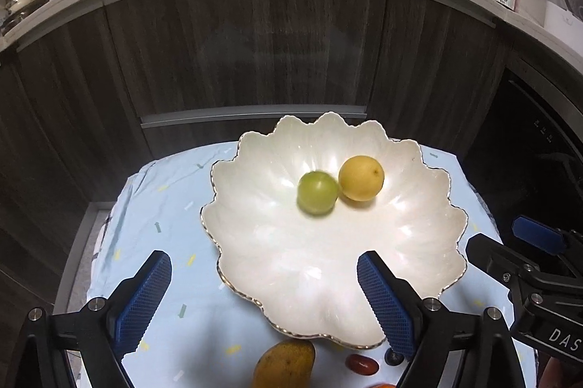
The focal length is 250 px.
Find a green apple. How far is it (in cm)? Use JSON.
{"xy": [316, 192], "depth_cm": 27.1}
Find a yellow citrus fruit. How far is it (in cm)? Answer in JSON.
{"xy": [361, 178], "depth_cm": 26.6}
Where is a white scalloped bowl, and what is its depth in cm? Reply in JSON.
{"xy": [308, 266], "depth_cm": 25.4}
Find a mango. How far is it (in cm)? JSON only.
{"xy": [283, 375], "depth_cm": 15.8}
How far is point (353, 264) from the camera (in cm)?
25.1
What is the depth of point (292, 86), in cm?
53.2
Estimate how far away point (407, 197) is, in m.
0.29
